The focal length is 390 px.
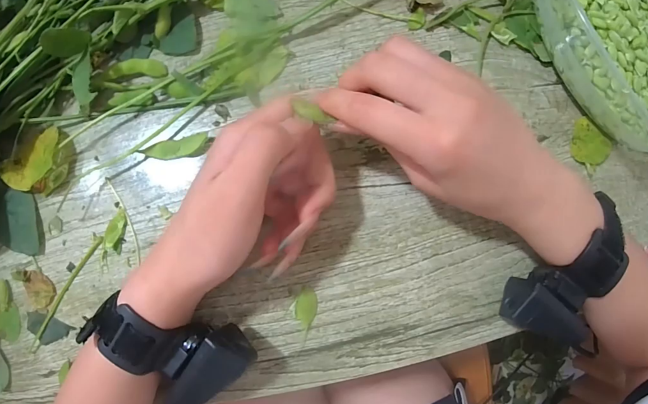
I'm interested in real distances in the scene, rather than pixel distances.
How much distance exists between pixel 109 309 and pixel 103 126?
5.98 inches

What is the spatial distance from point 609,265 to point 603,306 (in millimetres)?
36

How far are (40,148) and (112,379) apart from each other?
0.633ft

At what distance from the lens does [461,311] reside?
252 millimetres

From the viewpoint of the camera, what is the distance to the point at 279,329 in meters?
0.251

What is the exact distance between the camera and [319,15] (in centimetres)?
27.6

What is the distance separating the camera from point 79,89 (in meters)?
0.245

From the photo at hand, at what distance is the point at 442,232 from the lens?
0.259 meters

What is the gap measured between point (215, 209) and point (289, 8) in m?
0.183

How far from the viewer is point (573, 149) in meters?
0.265

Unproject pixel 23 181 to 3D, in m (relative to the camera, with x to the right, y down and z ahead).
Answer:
(-0.244, -0.025, 0.252)

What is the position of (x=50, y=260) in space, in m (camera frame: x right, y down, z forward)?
(-0.216, 0.041, 0.254)

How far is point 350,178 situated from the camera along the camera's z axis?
0.262m

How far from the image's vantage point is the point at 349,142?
0.859ft

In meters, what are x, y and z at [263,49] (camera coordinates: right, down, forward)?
(-0.042, -0.111, 0.266)

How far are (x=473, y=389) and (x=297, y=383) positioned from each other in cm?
43.3

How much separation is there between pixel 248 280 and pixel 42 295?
0.177 metres

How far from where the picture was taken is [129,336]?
18.6 cm
